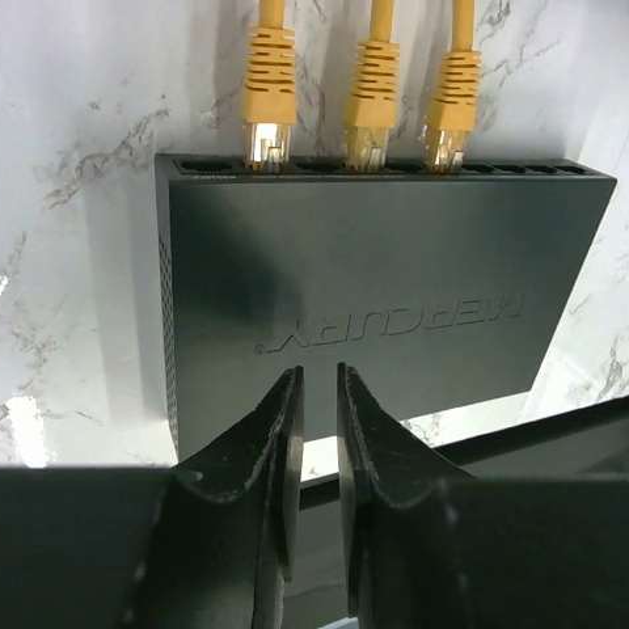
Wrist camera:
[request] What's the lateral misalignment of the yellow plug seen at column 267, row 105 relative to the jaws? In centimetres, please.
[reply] Left 1.2 cm
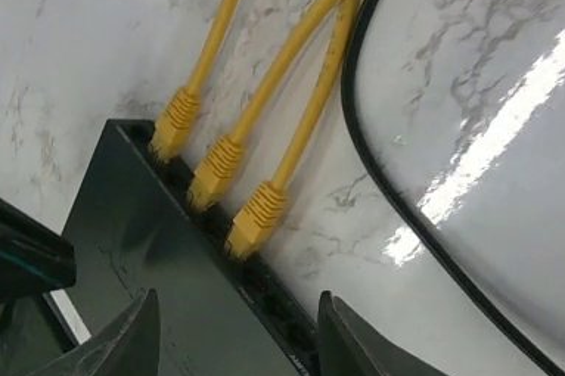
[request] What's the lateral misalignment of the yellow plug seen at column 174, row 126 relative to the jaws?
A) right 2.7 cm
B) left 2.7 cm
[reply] B
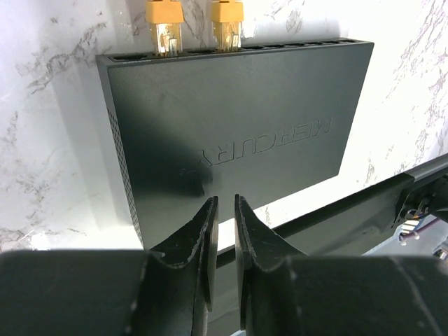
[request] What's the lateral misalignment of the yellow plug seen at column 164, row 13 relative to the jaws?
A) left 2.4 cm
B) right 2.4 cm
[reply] A
